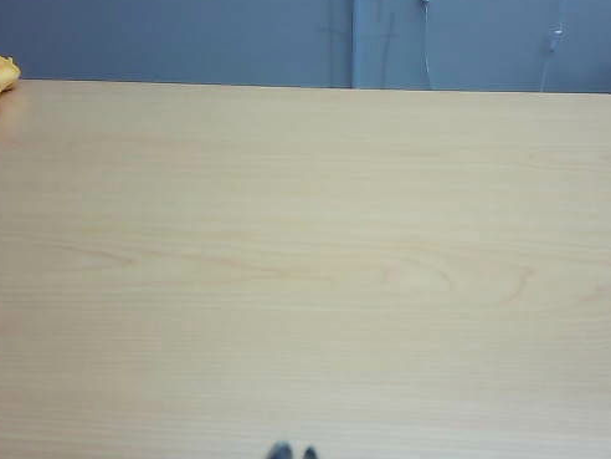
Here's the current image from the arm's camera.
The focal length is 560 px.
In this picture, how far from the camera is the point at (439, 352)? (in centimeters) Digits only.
30.7
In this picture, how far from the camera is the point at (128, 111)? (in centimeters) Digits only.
64.4
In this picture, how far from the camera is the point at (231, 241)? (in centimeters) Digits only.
41.0
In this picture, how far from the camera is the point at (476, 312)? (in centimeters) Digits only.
33.3
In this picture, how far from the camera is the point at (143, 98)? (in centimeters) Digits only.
67.7
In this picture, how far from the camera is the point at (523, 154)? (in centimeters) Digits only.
52.4
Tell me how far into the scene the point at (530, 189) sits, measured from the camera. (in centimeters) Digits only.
46.4
